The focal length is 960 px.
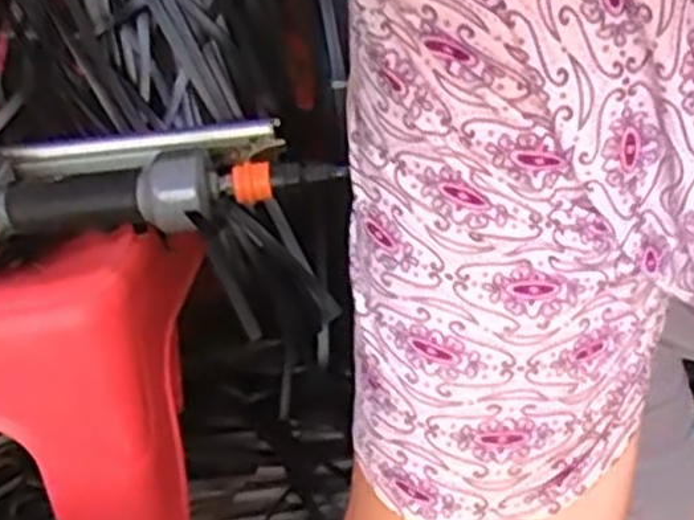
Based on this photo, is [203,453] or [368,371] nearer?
[368,371]

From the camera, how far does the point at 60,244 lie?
614mm

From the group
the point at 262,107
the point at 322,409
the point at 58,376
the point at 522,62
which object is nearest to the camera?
the point at 522,62

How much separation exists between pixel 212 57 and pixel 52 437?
311 mm

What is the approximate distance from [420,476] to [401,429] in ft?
0.05

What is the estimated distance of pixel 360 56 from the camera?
0.826 ft

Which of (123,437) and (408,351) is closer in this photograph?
(408,351)

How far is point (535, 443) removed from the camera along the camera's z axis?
27.5 cm

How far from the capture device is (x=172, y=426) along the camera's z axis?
25.51 inches

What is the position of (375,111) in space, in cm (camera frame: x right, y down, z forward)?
(0.8, -3.9, 25.4)

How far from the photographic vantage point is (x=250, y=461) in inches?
33.79

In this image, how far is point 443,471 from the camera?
0.28 metres

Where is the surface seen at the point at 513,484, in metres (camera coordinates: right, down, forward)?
(0.048, 0.066, 0.280)

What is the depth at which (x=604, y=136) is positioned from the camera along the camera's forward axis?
8.83 inches

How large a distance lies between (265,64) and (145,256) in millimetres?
227

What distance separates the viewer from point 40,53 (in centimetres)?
77.2

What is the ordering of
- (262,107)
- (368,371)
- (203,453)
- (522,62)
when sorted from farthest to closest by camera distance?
(203,453) > (262,107) > (368,371) > (522,62)

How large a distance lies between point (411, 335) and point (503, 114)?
2.84 inches

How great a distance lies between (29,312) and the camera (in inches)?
22.24

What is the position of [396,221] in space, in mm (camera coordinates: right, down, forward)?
(13, -10, 260)

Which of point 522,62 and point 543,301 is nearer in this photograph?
point 522,62

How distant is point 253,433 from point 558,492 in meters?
0.63

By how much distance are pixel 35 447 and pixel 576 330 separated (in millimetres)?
417
